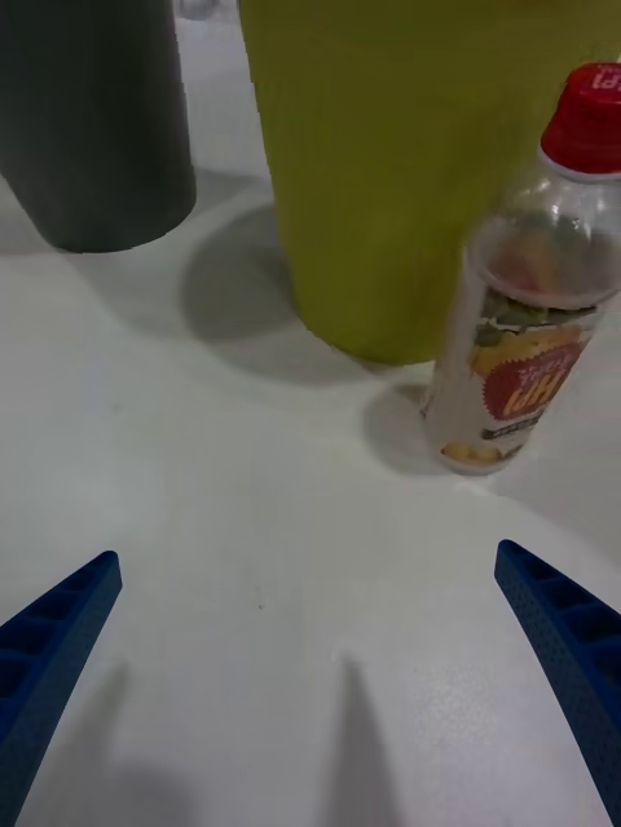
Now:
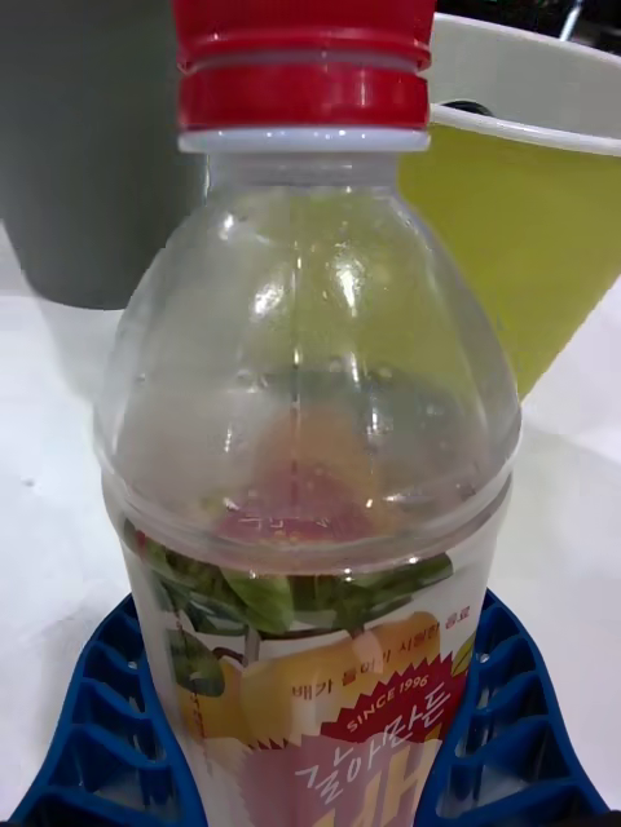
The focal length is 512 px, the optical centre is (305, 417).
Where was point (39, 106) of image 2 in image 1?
[25, 60]
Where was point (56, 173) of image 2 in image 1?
[55, 125]
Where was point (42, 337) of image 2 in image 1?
[81, 287]
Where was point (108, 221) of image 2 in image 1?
[111, 161]
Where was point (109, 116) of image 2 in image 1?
[90, 53]
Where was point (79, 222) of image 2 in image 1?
[86, 169]
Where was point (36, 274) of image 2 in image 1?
[56, 231]
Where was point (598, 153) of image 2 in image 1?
out of view
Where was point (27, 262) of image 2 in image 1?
[45, 221]
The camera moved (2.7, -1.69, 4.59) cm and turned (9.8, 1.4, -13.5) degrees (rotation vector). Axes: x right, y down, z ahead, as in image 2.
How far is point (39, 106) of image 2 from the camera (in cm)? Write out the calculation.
In image 1: (25, 60)
Lens distortion: too large to triangulate
Depth by eye ≈ 29.9 cm
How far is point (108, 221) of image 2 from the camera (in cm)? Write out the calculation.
In image 1: (111, 161)
Lens distortion: small
Without the rotation = (111, 161) rotated by (-9.8, -1.4, 13.5) degrees = (163, 225)
Parallax in x = 163 − 108 = 55 px
Pixels from centre = 163 − 305 = -142 px
Depth = (focal length × move right − pixels from centre × move ahead) / parallax = (512 × 2.7 − (-142) × 4.59) / 55 = (1382.4 − (-651.78)) / 55 = 2034.18 / 55 = 37.0 cm
